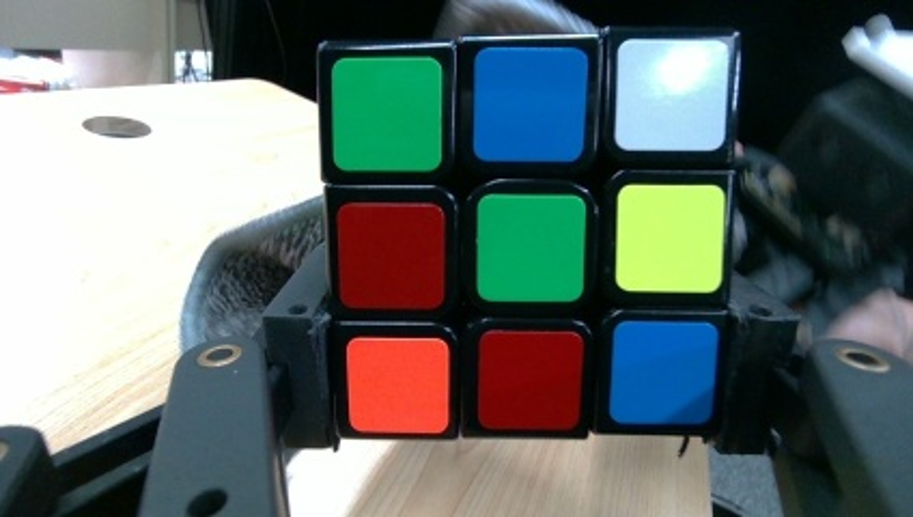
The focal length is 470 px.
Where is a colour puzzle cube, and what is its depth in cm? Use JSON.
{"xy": [528, 154], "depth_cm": 7.1}
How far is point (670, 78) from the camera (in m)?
0.07
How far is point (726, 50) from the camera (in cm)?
6.7
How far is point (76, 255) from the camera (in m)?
0.26
